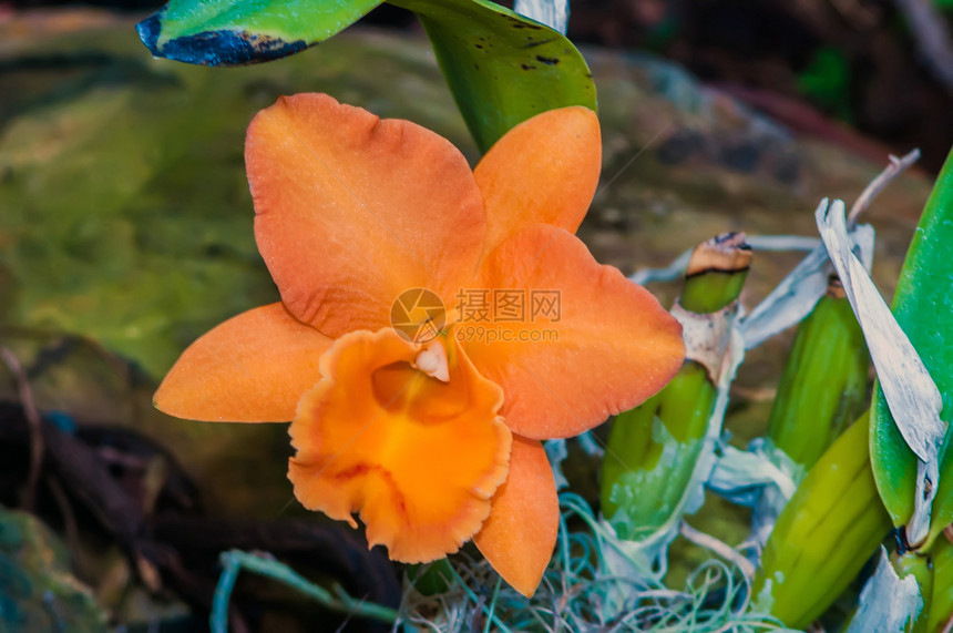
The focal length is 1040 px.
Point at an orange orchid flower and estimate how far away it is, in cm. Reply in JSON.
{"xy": [439, 383], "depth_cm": 17.4}
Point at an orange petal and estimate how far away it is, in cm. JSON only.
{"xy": [358, 210], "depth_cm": 17.2}
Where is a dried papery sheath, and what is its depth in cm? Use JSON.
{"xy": [891, 366], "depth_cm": 16.6}
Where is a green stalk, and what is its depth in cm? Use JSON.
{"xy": [674, 410], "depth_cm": 18.7}
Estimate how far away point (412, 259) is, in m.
0.17
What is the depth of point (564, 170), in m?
0.17
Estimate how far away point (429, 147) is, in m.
0.17
